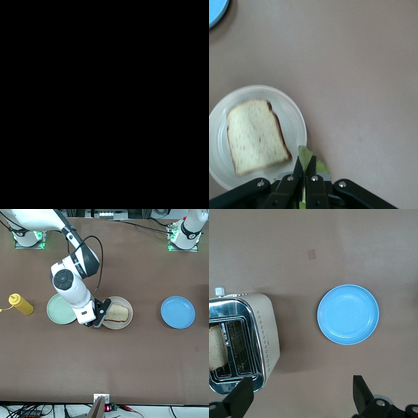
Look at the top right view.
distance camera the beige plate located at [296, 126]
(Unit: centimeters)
around 32.3 centimeters
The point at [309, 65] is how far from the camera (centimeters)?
around 35.6 centimeters
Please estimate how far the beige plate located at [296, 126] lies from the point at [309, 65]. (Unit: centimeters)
around 13.2 centimeters
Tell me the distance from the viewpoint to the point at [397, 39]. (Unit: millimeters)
around 351 millimeters
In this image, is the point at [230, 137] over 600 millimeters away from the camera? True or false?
false
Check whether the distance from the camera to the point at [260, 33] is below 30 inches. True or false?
true
